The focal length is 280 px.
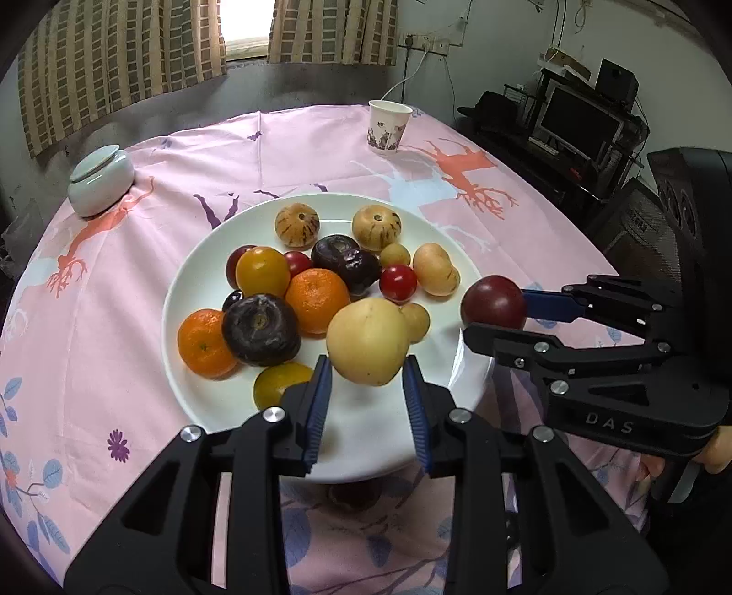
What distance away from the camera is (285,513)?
127 mm

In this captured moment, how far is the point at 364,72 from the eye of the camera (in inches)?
34.55

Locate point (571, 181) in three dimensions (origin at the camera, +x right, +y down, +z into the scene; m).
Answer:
(0.713, -0.381, 0.730)

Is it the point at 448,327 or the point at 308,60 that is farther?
the point at 308,60

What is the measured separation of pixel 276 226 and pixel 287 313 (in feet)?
0.38

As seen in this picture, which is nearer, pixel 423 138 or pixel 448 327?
pixel 448 327

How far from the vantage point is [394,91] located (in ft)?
3.15

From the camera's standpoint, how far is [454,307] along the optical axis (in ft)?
0.76

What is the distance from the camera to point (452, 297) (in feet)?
0.77

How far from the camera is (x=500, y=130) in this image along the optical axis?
933mm

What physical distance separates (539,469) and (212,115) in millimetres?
1199

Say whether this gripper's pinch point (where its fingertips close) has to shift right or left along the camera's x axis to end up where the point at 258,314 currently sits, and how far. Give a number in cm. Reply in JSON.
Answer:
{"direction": "left", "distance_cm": 6.2}

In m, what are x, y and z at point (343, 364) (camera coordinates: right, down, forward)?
(-0.009, 0.029, 0.109)

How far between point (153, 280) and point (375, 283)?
219mm

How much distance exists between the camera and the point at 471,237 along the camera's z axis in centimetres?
30.7

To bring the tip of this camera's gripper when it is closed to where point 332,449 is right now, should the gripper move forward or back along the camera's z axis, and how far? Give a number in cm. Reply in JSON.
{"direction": "forward", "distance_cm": 2.0}

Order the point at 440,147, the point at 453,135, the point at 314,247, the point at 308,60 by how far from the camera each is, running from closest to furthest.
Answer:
the point at 314,247
the point at 440,147
the point at 453,135
the point at 308,60

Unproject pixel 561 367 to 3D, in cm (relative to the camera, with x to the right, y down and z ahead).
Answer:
(7.9, 3.1, 9.0)

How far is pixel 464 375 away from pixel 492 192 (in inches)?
12.08

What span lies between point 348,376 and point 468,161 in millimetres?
445

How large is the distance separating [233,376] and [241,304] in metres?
0.06

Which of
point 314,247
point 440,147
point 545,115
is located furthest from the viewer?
point 545,115

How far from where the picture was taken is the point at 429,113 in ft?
3.61

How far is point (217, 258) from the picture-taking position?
0.728 feet

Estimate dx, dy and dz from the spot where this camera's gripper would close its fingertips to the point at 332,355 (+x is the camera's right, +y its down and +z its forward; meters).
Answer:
(-0.013, -0.008, -0.018)

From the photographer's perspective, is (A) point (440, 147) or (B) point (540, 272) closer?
(B) point (540, 272)

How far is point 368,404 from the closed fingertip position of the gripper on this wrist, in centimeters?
6.2
